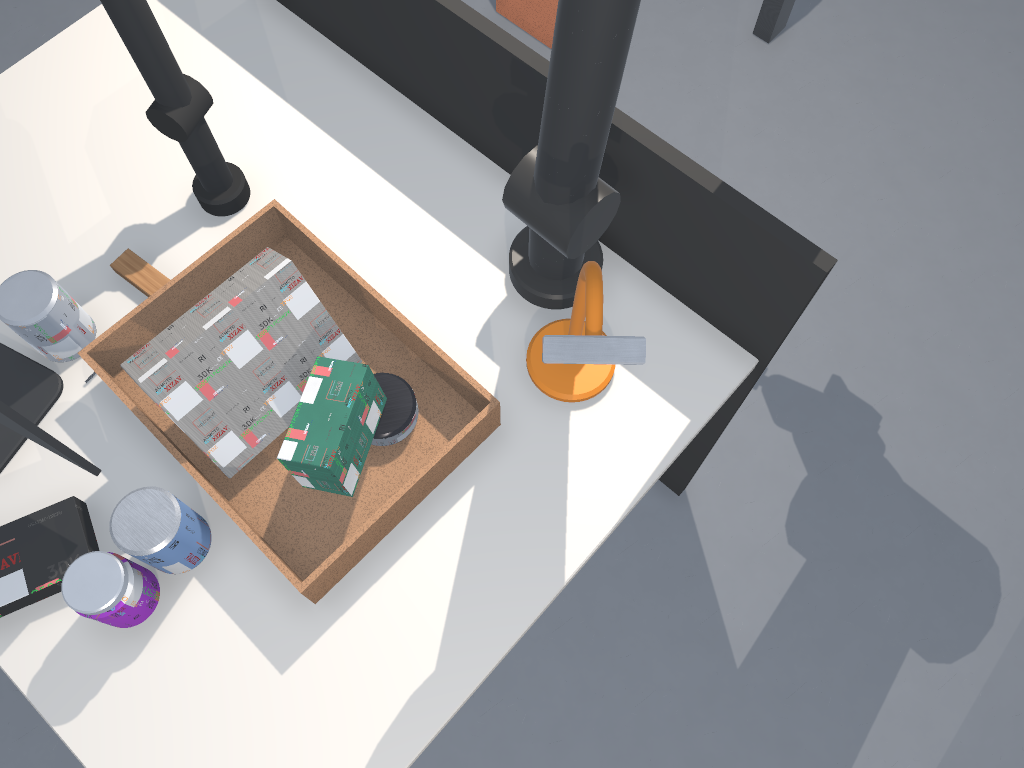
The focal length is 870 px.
(1) Distance from camera to the can near (160, 530): does it exceed 200 cm?
A) No B) Yes
Solution: A
(2) What distance is pixel (576, 322) from the camera at?
A) 381.9 cm B) 96.9 cm C) 241.8 cm D) 153.1 cm
Solution: B
(3) Tell me how far into the scene the block near (139, 273) sits, measured from the camera.
A) 112.3 cm B) 211.6 cm
Solution: A
(4) Judging from the image, how far is pixel (576, 322) from the box near (333, 426)?
A) 28.9 cm B) 6.5 cm C) 17.5 cm D) 10.7 cm
Solution: A
(5) What's the z-distance of the box near (333, 426) from the camera?
A) 39.2 cm B) 92.5 cm C) 25.5 cm D) 60.2 cm
Solution: B
